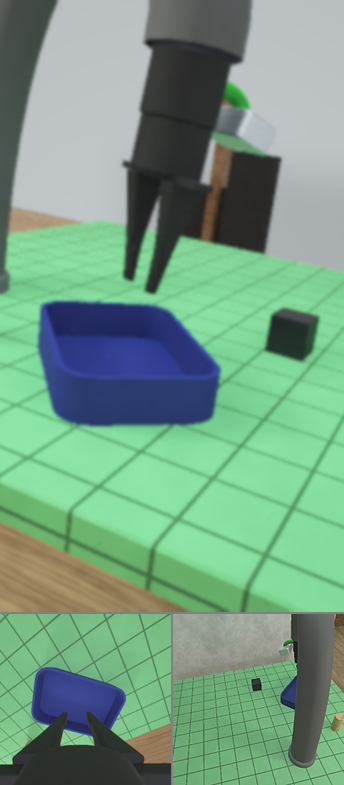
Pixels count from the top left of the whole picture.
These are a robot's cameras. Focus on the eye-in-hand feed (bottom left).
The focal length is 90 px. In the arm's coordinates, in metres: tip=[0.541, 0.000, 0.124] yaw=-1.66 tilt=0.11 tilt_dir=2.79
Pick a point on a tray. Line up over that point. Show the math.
Tray: at (74, 699)
Going straight down, the gripper lands at: (77, 698)
Offset right in the image ≈ -0.008 m
Offset up in the image ≈ -0.004 m
Image right, in the arm's axes = (cos(yaw), sin(yaw)) = (cos(-1.66), sin(-1.66)) = (-0.089, -0.996)
Image up, in the arm's axes = (-sin(yaw), cos(yaw)) = (0.996, -0.089)
Move = offset right × image right + offset up × image up = -0.008 × (-0.089, -0.996) + (-0.004) × (0.996, -0.089) = (-0.003, 0.008) m
Goal = tip + move = (0.541, 0.000) + (-0.003, 0.008) = (0.538, 0.008) m
Length of the move = √((-0.003)² + 0.008²) = 0.009 m
Lined up to begin with (within 0.02 m)? 0.009 < 0.02, so yes
